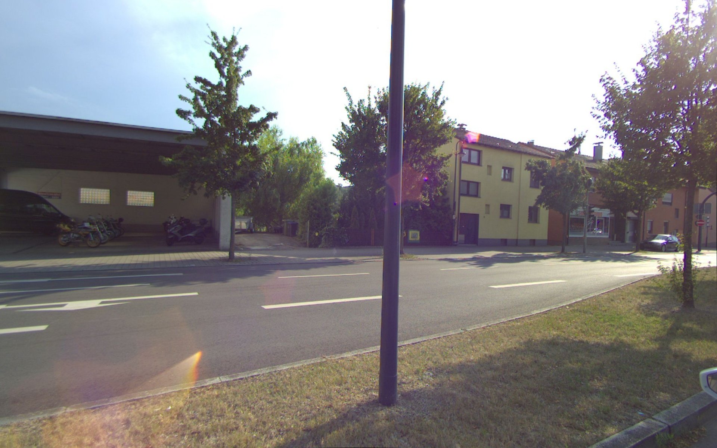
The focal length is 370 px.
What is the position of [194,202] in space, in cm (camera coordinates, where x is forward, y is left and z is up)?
(3404, 1547, 211)

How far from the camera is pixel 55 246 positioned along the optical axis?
607 inches

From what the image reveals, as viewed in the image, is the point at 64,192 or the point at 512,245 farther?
the point at 64,192

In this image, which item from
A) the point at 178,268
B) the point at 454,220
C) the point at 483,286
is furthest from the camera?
the point at 454,220

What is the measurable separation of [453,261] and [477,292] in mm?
7496

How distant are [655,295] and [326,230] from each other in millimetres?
15250

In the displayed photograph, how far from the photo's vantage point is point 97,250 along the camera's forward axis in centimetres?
1470

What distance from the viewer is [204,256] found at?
45.7 feet

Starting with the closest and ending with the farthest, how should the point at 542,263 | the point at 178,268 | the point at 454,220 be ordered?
the point at 178,268 → the point at 542,263 → the point at 454,220

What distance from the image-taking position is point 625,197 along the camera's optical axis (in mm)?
28867

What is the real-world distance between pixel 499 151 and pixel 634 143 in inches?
890

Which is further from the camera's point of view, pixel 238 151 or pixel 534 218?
pixel 534 218

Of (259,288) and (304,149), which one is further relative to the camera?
(304,149)

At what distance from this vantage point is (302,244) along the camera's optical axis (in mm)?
22681

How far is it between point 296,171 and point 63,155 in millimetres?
14862

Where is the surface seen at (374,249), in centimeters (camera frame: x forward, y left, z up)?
(1946, -69, -115)

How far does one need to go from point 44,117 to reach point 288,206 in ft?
50.5

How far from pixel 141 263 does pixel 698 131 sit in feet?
47.1

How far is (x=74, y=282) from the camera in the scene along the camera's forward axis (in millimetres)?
8386

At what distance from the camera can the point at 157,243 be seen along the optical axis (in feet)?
57.6

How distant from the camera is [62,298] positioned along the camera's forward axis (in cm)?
670

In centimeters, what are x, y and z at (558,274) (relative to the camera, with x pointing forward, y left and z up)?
(1173, -630, -145)

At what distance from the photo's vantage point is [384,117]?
2.64 m
